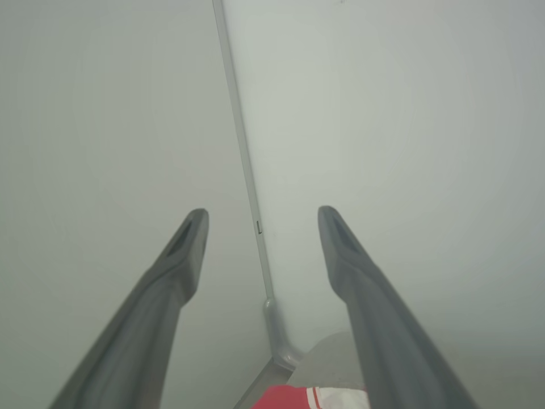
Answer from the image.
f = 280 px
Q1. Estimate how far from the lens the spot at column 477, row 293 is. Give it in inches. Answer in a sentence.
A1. The range from the camera to the spot at column 477, row 293 is 19.8 inches.

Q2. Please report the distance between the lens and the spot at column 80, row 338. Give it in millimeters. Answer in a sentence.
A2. Relative to the camera, the spot at column 80, row 338 sits at a depth of 399 millimeters.

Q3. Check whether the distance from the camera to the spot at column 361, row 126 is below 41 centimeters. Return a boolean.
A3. false

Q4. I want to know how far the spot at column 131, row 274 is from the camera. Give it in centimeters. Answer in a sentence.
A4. Seen from the camera, the spot at column 131, row 274 lies at a depth of 46.3 centimeters.

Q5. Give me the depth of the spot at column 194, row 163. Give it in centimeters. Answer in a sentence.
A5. The range from the camera to the spot at column 194, row 163 is 57.2 centimeters.

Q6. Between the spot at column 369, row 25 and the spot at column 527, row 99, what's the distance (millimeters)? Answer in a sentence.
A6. The spot at column 369, row 25 and the spot at column 527, row 99 sit about 278 millimeters from each other.

